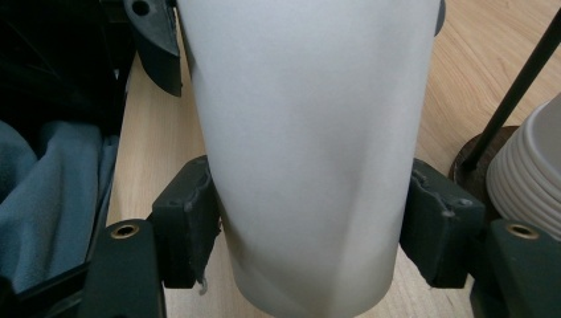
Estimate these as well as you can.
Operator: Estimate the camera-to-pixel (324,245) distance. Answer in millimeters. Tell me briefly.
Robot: Seen from the camera, pixel (324,245) lies at a depth of 66 millimetres.
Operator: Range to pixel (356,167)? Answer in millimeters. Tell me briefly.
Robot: From where the picture was taken, pixel (356,167) is about 57 millimetres away.
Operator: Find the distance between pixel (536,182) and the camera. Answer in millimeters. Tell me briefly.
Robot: In camera coordinates, pixel (536,182) has a depth of 137 millimetres.
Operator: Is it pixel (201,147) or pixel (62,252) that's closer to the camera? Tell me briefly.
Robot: In the depth comparison of pixel (201,147) and pixel (62,252), the closer one is pixel (62,252).
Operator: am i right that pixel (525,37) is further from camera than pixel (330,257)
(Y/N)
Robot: Y
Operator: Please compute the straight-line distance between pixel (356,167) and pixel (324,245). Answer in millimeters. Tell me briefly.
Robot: The straight-line distance between pixel (356,167) and pixel (324,245) is 21 millimetres.
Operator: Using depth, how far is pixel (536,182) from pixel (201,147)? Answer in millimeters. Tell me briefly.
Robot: Pixel (536,182) and pixel (201,147) sit about 218 millimetres from each other.
